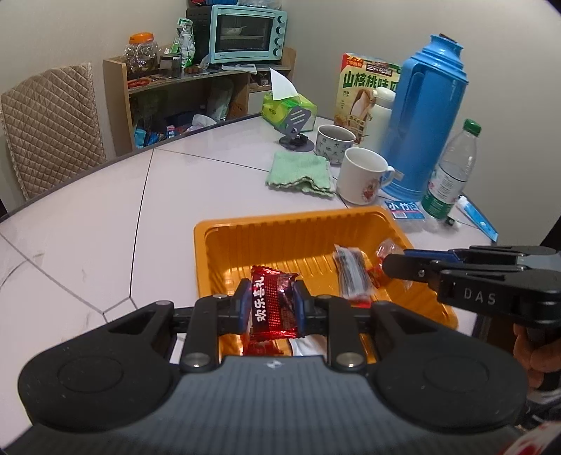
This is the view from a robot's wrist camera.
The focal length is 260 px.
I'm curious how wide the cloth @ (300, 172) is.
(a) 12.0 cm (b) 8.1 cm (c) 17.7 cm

(a)

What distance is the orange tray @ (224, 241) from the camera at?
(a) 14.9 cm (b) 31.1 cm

(b)

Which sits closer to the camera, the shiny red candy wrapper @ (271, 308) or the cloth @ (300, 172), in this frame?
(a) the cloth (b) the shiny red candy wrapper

(b)

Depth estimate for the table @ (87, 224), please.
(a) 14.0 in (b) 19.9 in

(a)

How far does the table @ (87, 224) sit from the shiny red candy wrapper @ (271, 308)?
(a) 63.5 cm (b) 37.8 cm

(b)

